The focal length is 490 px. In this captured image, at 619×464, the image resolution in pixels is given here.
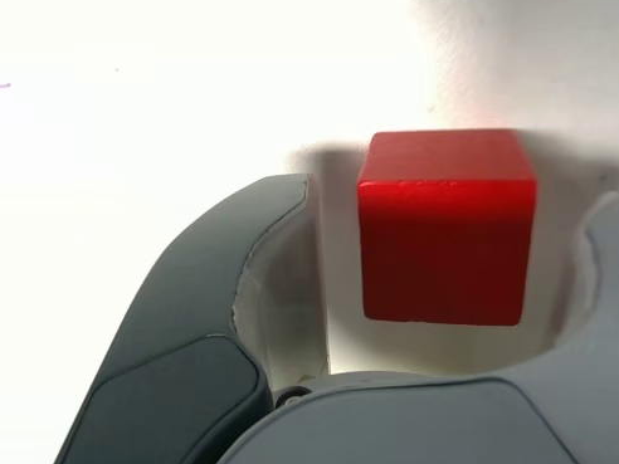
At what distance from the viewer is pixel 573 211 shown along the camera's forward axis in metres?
0.149

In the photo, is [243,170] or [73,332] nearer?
[243,170]

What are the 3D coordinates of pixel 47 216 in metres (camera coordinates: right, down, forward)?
(-0.104, -0.006, 0.194)

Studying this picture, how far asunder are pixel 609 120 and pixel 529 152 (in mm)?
22

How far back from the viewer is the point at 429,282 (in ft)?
0.404

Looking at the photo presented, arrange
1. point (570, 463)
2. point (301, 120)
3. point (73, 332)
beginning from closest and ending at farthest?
point (570, 463)
point (301, 120)
point (73, 332)

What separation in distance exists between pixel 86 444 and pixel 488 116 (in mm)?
128

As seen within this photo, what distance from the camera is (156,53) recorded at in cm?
15.3

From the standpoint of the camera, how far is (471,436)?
5.7 centimetres

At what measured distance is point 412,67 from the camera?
139mm

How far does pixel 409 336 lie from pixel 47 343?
0.550 ft

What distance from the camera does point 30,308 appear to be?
22.1 centimetres

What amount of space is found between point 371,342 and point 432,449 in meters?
0.134

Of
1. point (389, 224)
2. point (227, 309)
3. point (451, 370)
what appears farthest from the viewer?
point (451, 370)

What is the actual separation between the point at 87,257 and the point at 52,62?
0.077 metres

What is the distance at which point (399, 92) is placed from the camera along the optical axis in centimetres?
14.3

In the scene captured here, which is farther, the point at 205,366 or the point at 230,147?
the point at 230,147

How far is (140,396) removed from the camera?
7.0cm

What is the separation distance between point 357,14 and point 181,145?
2.83 inches

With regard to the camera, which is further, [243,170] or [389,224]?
[243,170]

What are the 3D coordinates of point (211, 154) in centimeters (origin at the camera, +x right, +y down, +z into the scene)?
(-3.3, -2.6, 16.6)

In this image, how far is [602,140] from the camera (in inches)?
5.42

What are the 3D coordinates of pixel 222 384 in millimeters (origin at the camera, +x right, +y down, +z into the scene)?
(-12, 22, 70)
